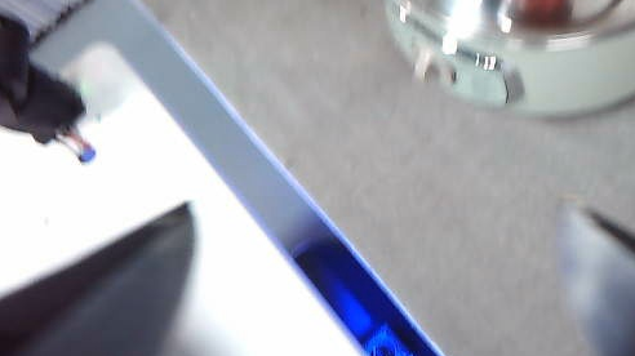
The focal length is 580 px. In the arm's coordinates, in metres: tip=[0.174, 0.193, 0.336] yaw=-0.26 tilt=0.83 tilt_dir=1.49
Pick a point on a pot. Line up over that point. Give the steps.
Pot: pixel (569, 44)
Spot straight below the gripper: (463, 326)
Gap right in the image ≈ 0.078 m
Gap up in the image ≈ 0.143 m
Image right, in the arm's axes = (cos(yaw), sin(yaw)) = (cos(-0.26), sin(-0.26)) = (0.966, -0.257)
Image up, in the arm's axes = (-sin(yaw), cos(yaw)) = (0.257, 0.966)
Move = gap right * image right + gap up * image up = 0.078 * (0.966, -0.257) + 0.143 * (0.257, 0.966) = (0.112, 0.118) m
Target = tip + move = (0.174, 0.193) + (0.112, 0.118) = (0.286, 0.311) m
Distance to move = sqrt(0.112^2 + 0.118^2) = 0.163 m
Lined up before the move (within 0.02 m)? 0.163 >= 0.02, so no
